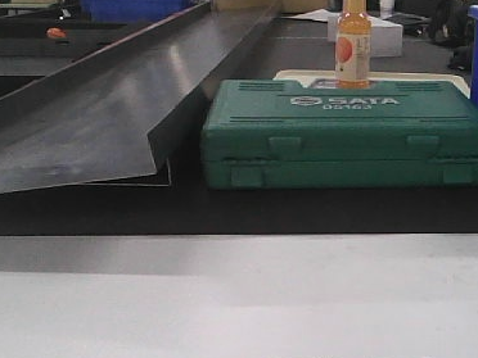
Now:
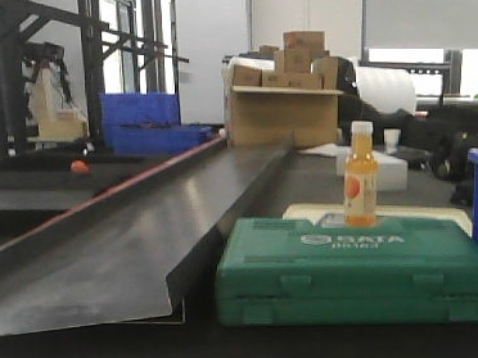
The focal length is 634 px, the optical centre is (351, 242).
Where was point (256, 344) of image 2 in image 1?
[246, 207]
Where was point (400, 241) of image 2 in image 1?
[394, 103]
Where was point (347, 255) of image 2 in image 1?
[339, 116]
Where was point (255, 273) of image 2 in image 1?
[242, 134]
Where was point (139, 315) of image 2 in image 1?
[123, 174]
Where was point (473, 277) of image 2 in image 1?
[469, 138]
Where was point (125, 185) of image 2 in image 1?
[103, 48]
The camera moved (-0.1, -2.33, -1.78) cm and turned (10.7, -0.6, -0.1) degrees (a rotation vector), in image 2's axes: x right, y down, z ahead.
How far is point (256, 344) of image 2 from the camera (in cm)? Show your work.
Same point in image 1: (246, 207)
Lens distortion: small
Without the rotation = (246, 207) rotated by (-10.7, 0.6, 0.1) degrees = (252, 326)
Disparity in y = 326 - 344 = -18 px
Pixels from centre = 326 - 242 = 84 px
Depth = (focal length · move down - pixels from centre · move ahead) / disparity = (634 · (-2.33) - 84 · (-1.78)) / (-18) = (-1477.22 - (-149.52)) / (-18) = -1327.7 / (-18) = 73.8 cm
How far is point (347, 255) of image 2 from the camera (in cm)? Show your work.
Same point in image 1: (339, 116)
Lens distortion: small
Without the rotation = (339, 116) rotated by (-10.7, 0.6, 0.1) degrees = (346, 236)
Disparity in y = 236 - 255 = -19 px
Pixels from centre = 236 - 242 = -6 px
Depth = (focal length · move down - pixels from centre · move ahead) / disparity = (634 · (-2.33) - (-6) · (-1.78)) / (-19) = (-1477.22 - 10.68) / (-19) = -1487.9 / (-19) = 78.3 cm
